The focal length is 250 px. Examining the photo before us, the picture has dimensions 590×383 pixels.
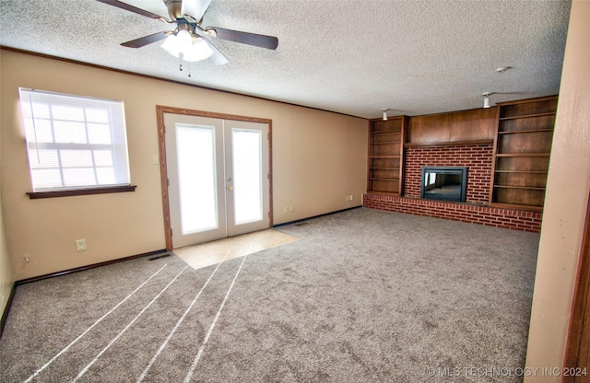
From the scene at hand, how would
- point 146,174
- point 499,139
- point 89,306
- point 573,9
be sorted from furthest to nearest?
point 499,139
point 146,174
point 89,306
point 573,9

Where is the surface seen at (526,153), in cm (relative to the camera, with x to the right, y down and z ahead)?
(422, -70, 461)

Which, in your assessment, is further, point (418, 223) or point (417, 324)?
point (418, 223)

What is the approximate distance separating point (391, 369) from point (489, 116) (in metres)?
5.51

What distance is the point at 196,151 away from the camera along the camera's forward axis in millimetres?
3752

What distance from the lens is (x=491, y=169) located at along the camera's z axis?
4.96 meters

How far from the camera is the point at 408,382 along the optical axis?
146 centimetres

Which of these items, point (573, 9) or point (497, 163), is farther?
point (497, 163)

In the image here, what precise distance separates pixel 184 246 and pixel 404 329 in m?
3.06

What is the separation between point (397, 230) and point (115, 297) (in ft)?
13.7

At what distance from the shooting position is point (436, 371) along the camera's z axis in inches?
60.5

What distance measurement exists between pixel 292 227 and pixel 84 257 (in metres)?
3.03

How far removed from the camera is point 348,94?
4.15 meters

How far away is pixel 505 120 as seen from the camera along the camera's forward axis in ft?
15.9

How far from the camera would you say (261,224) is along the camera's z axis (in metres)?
4.61

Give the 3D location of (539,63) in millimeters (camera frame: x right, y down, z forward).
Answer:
(2651, -1393, 2740)

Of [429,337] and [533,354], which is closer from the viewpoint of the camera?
[533,354]

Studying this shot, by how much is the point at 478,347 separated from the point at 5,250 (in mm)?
4043

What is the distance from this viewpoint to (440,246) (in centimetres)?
372

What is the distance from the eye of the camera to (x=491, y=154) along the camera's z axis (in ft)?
16.6

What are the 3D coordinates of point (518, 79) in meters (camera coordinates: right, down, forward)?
(2.94, -1.47, 3.33)

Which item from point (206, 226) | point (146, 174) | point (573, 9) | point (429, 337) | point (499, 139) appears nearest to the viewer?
point (573, 9)

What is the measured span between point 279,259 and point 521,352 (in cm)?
234
